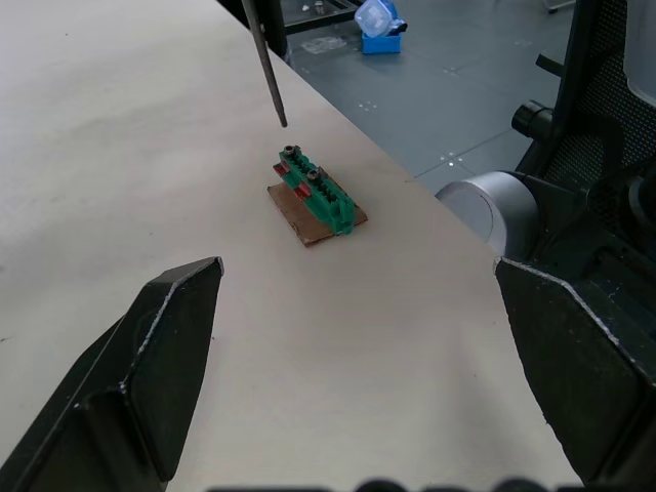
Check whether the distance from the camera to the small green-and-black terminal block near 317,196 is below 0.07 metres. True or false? false
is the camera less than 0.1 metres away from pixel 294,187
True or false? false
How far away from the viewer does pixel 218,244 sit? 0.168 metres
